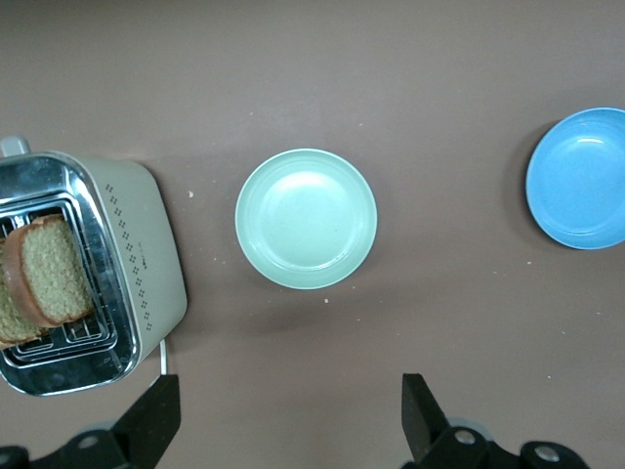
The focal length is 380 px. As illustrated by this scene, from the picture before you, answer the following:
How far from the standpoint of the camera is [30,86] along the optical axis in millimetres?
526

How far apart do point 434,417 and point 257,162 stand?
1.561 ft

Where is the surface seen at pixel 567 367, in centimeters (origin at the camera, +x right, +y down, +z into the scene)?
(40.2, 20.6, 59.7)

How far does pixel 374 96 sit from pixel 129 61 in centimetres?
34.6

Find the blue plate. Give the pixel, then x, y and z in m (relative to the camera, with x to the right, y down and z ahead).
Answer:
(581, 178), at (0.386, -0.087, 0.544)

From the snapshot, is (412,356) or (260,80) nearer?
(260,80)

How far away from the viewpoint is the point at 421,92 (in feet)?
1.750

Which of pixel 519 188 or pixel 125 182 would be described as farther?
pixel 519 188

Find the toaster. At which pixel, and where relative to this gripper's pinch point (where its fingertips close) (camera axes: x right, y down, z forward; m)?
[146, 264], offset (-0.188, -0.032, 0.281)

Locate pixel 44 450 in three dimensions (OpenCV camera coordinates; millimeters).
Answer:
(-439, 343, 609)

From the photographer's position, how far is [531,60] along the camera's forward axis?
0.528 meters

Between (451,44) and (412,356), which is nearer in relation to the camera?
(451,44)

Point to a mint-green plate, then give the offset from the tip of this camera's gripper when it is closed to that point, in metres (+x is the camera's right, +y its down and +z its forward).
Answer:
(306, 219), offset (-0.003, -0.090, 0.388)

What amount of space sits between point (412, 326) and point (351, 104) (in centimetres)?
34.5

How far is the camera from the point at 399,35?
0.522m

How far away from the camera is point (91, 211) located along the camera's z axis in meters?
0.374

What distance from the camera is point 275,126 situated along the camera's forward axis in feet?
1.766

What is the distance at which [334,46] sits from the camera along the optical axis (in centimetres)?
52.3

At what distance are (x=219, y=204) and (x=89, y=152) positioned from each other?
0.654ft

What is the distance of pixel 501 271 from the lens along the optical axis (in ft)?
1.878
